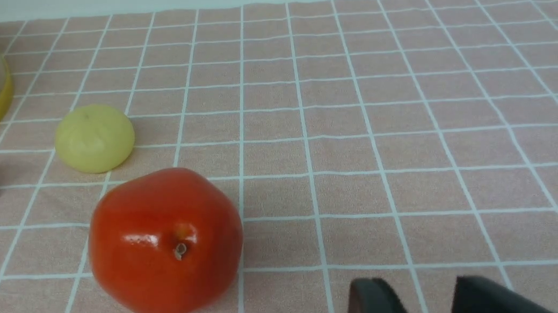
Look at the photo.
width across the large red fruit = 7.7cm
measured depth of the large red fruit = 21.7cm
